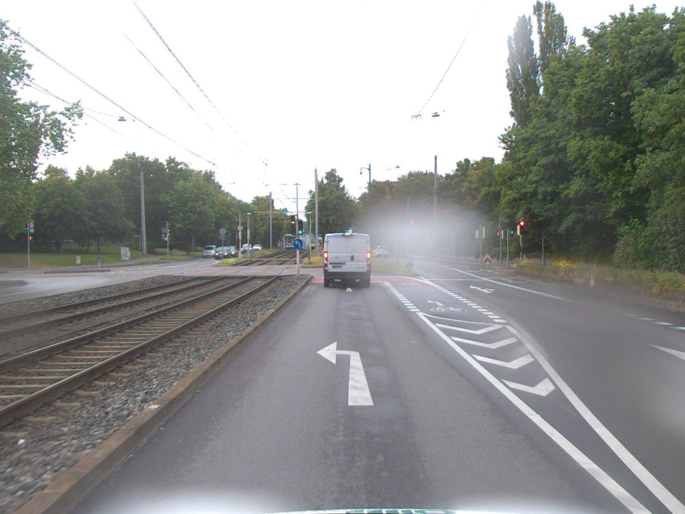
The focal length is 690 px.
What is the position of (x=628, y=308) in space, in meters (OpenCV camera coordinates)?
(7.96, 1.37, 19.02)

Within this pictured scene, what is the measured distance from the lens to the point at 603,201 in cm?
3643

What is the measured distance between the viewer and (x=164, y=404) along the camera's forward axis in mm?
6504

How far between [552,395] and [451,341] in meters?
4.47

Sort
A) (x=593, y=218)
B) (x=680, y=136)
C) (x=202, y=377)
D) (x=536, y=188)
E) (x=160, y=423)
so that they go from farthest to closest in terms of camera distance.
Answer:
1. (x=536, y=188)
2. (x=593, y=218)
3. (x=680, y=136)
4. (x=202, y=377)
5. (x=160, y=423)

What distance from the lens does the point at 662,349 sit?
11.1 metres

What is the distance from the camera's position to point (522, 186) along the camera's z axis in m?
38.3

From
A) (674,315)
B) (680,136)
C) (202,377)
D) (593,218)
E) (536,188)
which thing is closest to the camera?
(202,377)

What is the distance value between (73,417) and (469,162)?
71.0m

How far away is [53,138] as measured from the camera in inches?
1655

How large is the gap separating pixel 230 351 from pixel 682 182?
22538 millimetres

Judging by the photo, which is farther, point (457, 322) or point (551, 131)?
point (551, 131)

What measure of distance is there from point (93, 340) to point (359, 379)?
23.8 ft

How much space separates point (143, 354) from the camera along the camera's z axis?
456 inches

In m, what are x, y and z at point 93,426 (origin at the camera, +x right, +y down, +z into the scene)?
(-2.09, 1.36, 5.89)

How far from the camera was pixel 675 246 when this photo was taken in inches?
1116

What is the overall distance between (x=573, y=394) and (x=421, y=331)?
6.39 meters

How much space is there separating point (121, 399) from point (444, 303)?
47.3ft

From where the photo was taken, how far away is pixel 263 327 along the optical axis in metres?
13.9

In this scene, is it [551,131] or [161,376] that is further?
[551,131]

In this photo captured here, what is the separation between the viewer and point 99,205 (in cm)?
7984

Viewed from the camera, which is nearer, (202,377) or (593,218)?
(202,377)

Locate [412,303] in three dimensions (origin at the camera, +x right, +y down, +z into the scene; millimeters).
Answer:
(2086, 1325, 20688)
